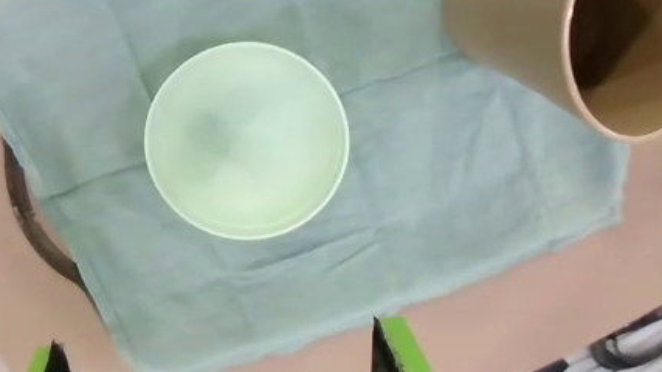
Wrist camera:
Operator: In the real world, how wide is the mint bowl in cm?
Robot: ~11.7 centimeters
